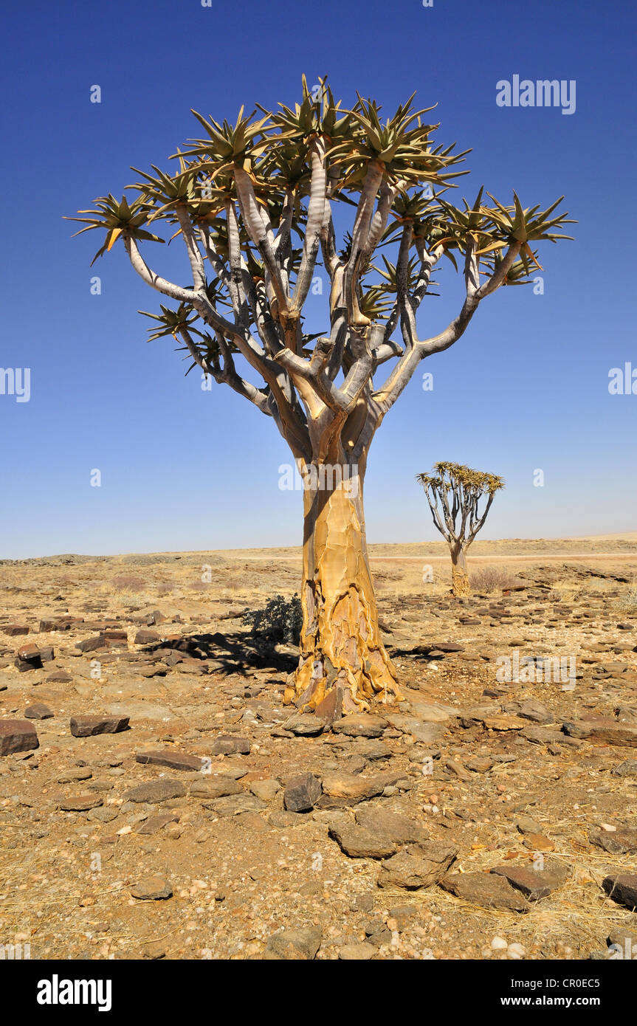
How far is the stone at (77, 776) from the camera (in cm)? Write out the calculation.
Opposite edges: (57, 779), (92, 773)
Physical size ~ 32.4 cm
Apparent size = sqrt((92 - 57)**2 + (779 - 773)**2) = 36 px
Focal length ~ 600 px
Distance = focal length * physical size / apparent size = 600 * 32.4 / 36 = 540.0 cm
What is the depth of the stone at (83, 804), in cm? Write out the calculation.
Opposite edges: (58, 807), (103, 801)
Physical size ~ 37.4 cm
Apparent size = sqrt((103 - 58)**2 + (807 - 801)**2) = 45 px
Distance = focal length * physical size / apparent size = 600 * 37.4 / 45 = 498.7 cm
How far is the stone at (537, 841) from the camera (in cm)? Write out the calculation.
Opposite edges: (524, 839), (554, 845)
Physical size ~ 21.8 cm
Apparent size = sqrt((554 - 524)**2 + (845 - 839)**2) = 31 px
Distance = focal length * physical size / apparent size = 600 * 21.8 / 31 = 421.9 cm
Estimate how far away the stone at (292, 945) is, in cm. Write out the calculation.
Opposite edges: (266, 943), (321, 942)
Physical size ~ 29.0 cm
Apparent size = sqrt((321 - 266)**2 + (943 - 942)**2) = 55 px
Distance = focal length * physical size / apparent size = 600 * 29.0 / 55 = 316.4 cm
